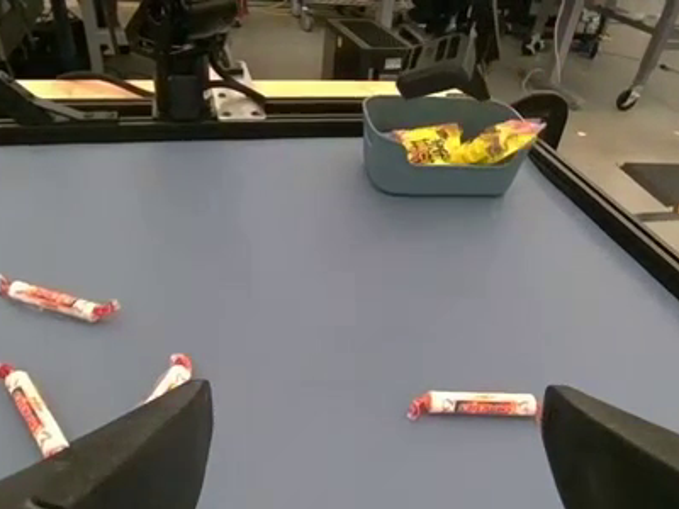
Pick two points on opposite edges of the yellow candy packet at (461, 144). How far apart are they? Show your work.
Physical size ≈ 12.3 cm
Opposite edges: (406, 149), (534, 138)
Size in pixels = sqrt((534 - 406)^2 + (149 - 138)^2) = 128 px
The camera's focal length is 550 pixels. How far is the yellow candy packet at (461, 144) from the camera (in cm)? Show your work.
Distance from the camera = focal length * physical size / size in pixels = 550 * 12.3 / 128 = 52.9 cm
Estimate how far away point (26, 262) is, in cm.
39.0
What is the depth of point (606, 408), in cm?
9.4
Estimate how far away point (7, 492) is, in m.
0.061
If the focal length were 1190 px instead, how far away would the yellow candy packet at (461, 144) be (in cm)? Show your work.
Distance from the camera = focal length * physical size / size in pixels = 1190 * 12.3 / 128 = 114.4 cm
